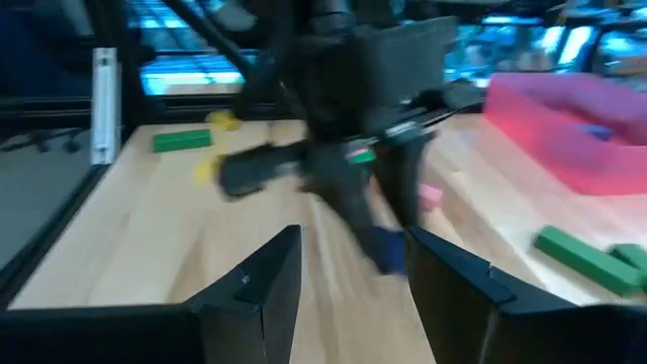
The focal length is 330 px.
> Which way is the green block seen at <610, 272> from the fingertips, left or right, and how far?
Right 210mm
> Where is the green block seen at <610, 272> vertically relative to where my hand is pointing, in the wrist camera image?
Down 103mm
> Could you estimate how far the green block seen at <610, 272> is from the camera?
260mm
